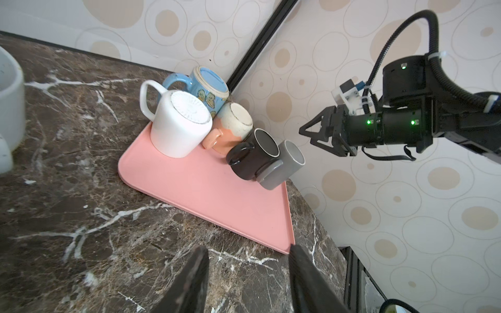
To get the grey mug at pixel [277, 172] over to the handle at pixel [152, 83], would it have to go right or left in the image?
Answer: left
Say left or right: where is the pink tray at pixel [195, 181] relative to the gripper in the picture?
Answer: left
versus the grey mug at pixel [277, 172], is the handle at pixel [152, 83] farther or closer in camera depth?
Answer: closer
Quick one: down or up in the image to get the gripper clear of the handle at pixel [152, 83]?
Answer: down
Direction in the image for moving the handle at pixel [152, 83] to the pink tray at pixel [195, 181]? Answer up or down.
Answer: down
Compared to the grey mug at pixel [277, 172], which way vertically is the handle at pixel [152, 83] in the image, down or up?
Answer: up
